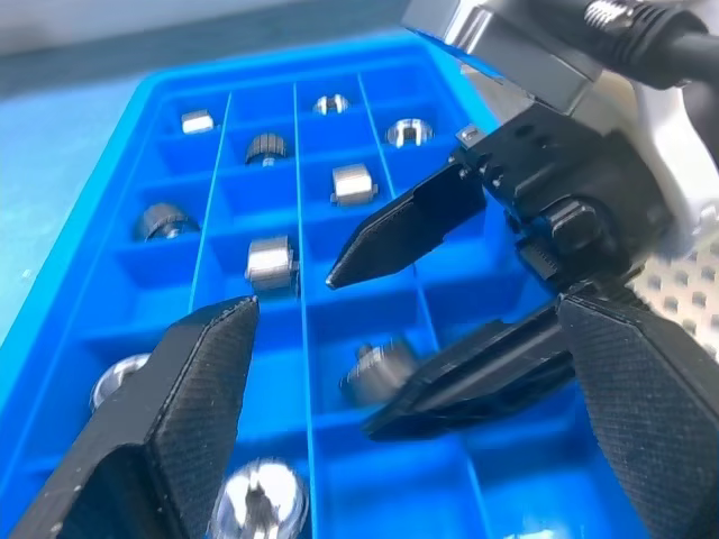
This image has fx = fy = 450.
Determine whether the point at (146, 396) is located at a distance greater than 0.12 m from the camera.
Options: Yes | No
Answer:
No
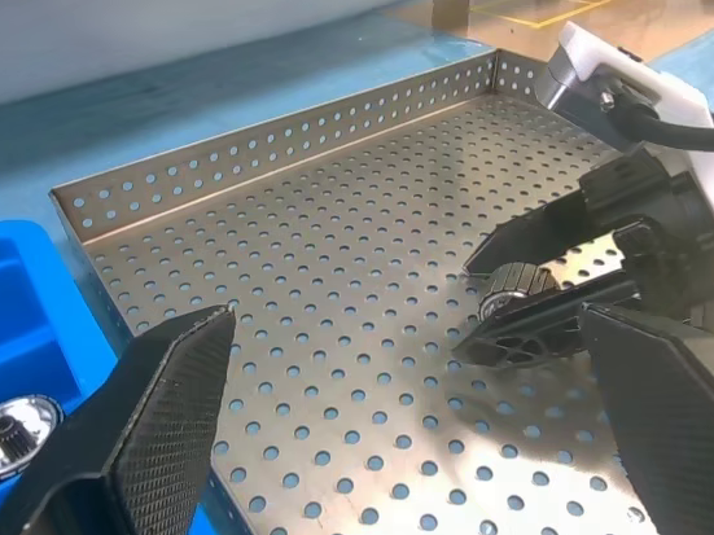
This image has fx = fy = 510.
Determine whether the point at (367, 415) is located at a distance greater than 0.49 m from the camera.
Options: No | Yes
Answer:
No
